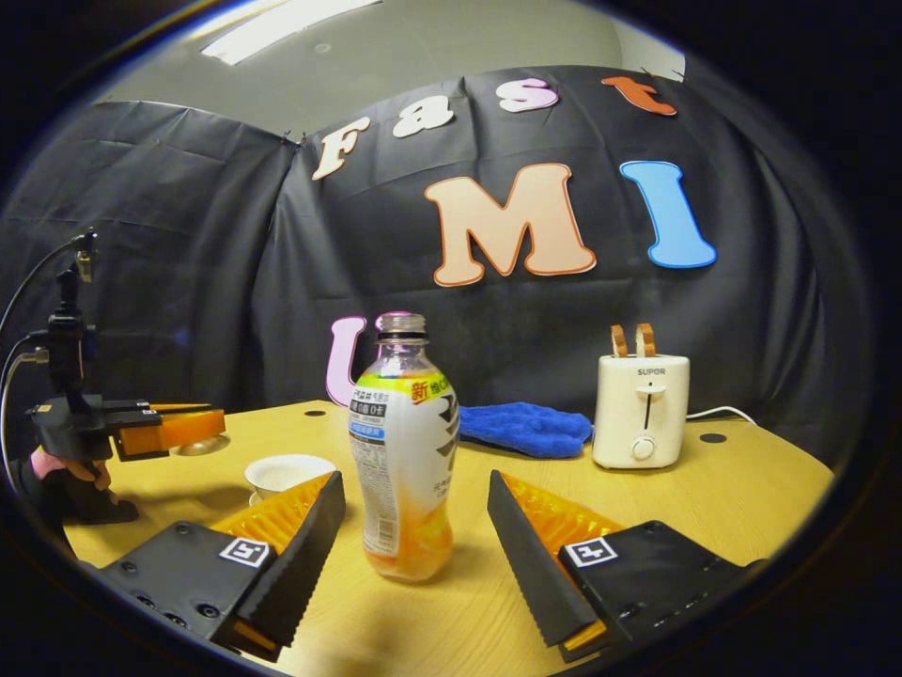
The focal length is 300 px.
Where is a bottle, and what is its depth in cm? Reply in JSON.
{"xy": [403, 451], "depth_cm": 14.0}
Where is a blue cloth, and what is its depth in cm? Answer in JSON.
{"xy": [525, 428], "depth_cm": 45.6}
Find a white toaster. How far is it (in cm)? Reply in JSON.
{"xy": [637, 409], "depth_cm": 29.2}
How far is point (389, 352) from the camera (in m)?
0.164
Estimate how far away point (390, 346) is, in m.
0.165
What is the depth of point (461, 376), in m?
0.705
